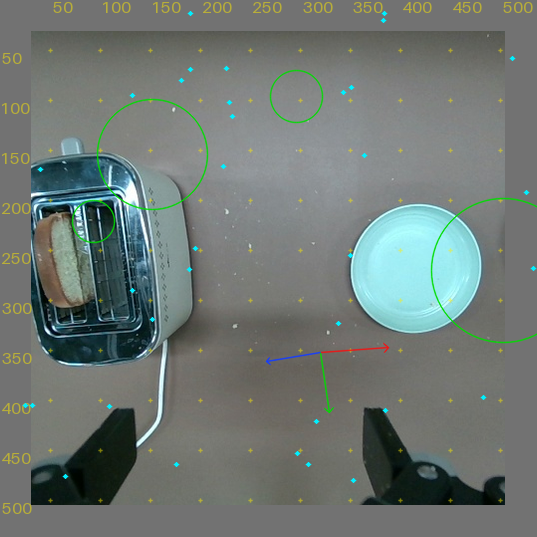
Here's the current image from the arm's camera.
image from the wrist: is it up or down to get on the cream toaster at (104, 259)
Up
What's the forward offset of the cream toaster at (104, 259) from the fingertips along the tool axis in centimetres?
31.3 cm
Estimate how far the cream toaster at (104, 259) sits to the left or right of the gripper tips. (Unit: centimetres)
Left: 20.0 cm
